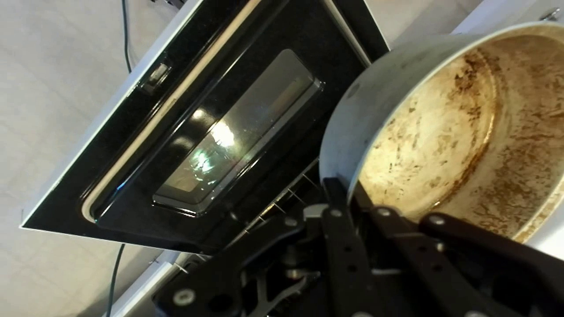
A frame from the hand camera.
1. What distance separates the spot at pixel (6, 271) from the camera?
About 137.5cm from the camera.
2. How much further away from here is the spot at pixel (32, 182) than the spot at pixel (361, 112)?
Something like 110.9cm.
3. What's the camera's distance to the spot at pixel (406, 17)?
Roughly 105.0cm.
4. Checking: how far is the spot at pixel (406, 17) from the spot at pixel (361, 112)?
It's about 106.0cm.
